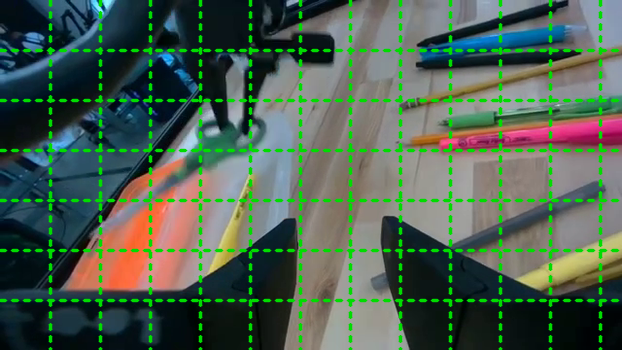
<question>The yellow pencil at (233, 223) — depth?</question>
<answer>Its depth is about 31 centimetres.</answer>
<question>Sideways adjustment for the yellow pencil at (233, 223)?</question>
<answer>Estimate: 9 centimetres left.</answer>
